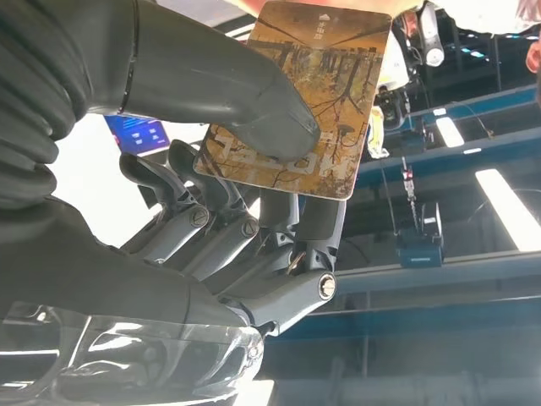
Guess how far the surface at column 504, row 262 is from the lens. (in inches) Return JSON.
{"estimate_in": 84.4}
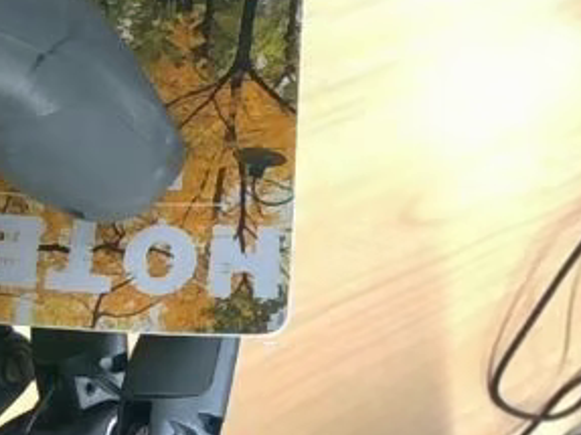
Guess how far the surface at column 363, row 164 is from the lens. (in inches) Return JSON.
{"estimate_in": 15.9}
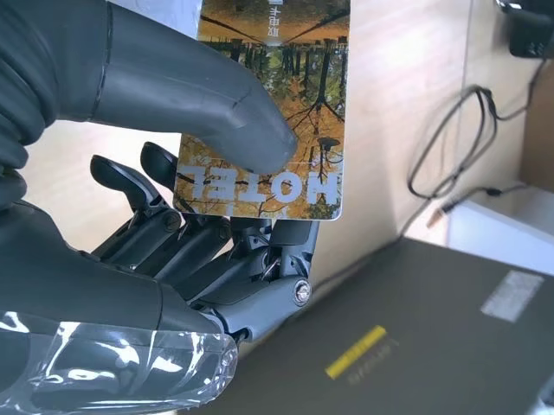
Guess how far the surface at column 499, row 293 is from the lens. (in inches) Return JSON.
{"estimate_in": 14.6}
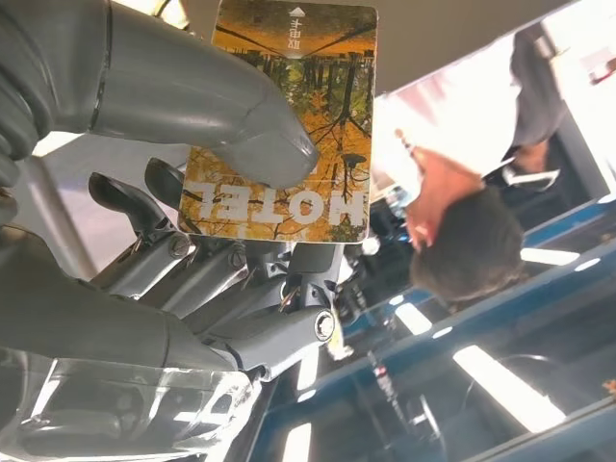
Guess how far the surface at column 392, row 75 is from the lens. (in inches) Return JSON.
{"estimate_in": 14.5}
